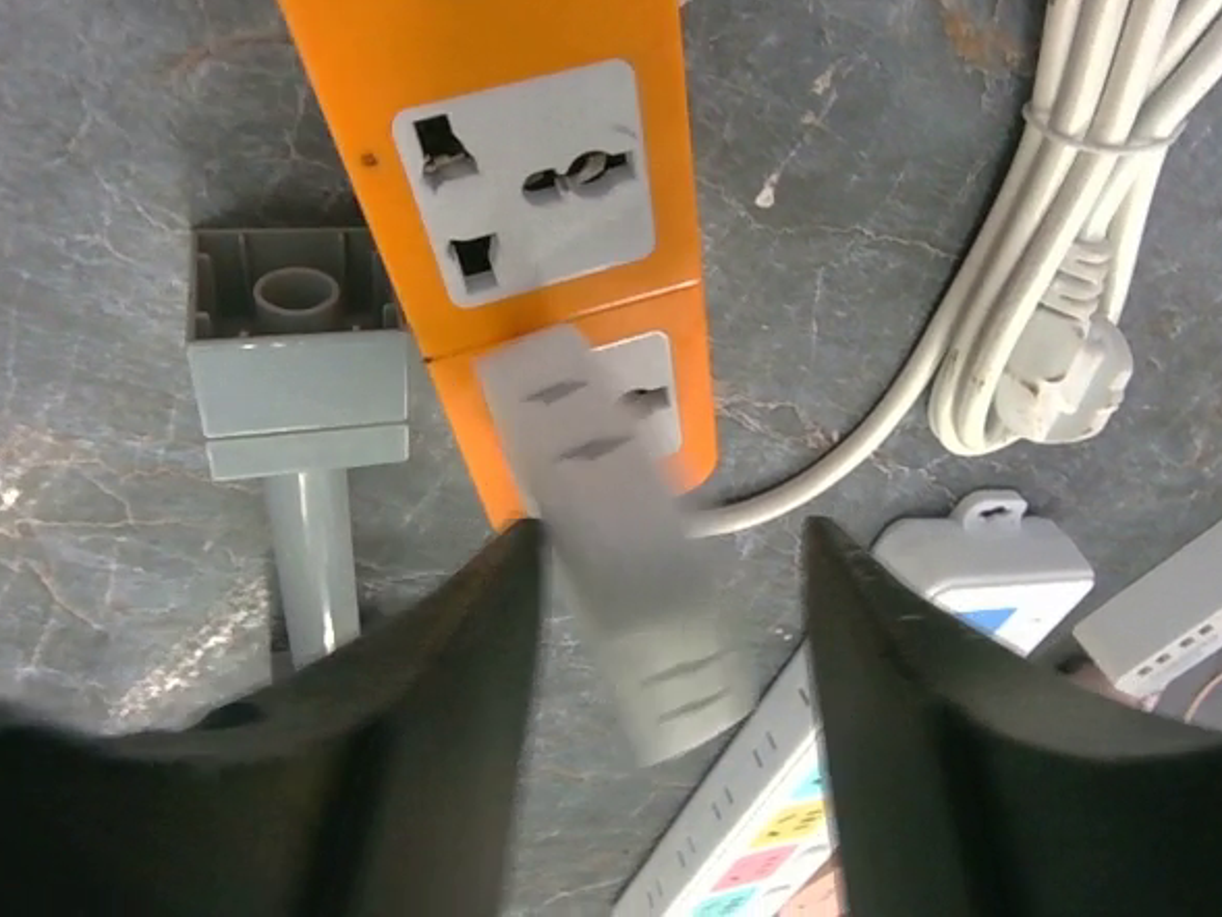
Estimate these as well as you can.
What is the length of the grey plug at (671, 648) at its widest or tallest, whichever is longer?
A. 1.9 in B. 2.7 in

B

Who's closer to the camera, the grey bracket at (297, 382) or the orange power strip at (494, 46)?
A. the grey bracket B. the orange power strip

B

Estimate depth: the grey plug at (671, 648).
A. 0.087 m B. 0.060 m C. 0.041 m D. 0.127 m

D

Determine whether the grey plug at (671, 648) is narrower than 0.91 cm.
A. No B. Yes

A

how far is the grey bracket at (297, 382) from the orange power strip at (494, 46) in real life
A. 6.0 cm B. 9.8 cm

A

